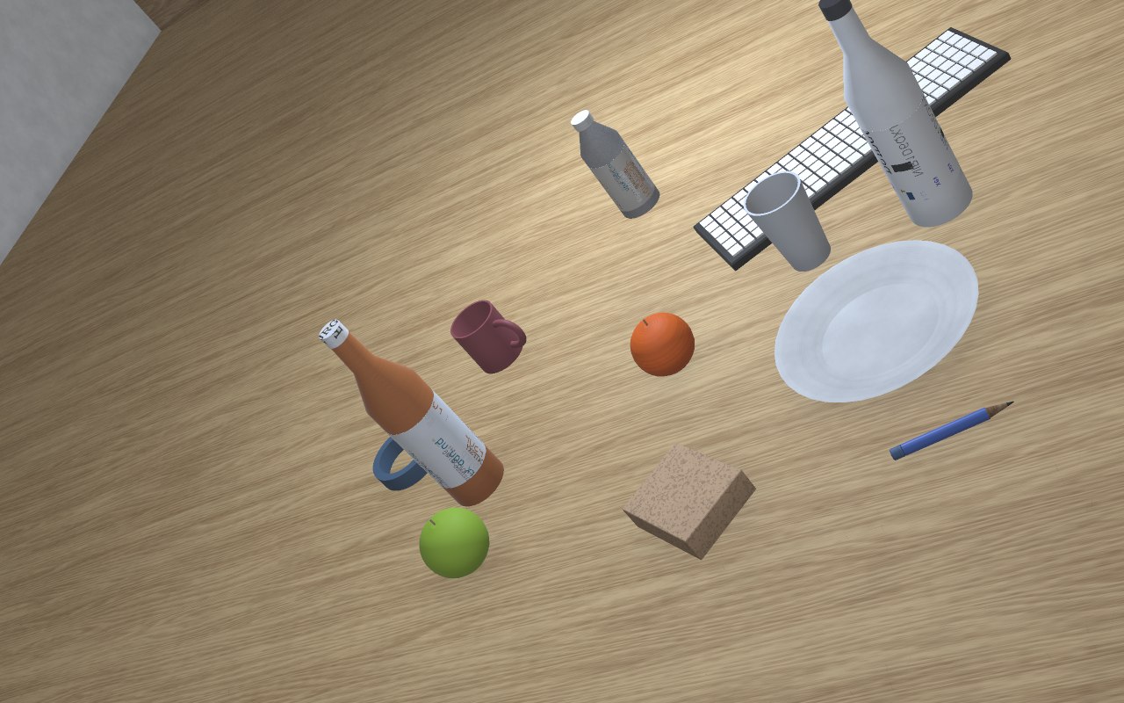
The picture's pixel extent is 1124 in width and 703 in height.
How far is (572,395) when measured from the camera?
1608 millimetres

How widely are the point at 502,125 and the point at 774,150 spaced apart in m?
0.71

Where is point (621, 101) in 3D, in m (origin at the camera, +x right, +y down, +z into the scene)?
(0.100, -0.420, 2.087)

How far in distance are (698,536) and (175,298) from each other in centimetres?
170.1

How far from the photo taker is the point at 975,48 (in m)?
1.59

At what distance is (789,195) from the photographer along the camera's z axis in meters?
1.50

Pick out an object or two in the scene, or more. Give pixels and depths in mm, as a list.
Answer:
- bottle (419, 420): 1482 mm
- marker (947, 431): 1205 mm

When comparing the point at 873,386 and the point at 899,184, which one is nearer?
the point at 873,386

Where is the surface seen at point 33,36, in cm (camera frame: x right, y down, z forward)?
(-170.4, -101.5, 400.3)

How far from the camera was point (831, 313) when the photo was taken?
1422mm

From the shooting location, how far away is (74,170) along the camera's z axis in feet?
12.73

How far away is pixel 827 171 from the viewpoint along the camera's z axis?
5.220 feet

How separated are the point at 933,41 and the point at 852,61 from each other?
0.40m

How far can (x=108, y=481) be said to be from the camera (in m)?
2.22

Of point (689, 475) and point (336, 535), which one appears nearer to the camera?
point (689, 475)

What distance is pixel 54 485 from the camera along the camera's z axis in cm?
234.6

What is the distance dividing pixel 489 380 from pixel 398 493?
202 mm

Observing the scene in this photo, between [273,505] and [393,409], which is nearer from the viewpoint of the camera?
[393,409]
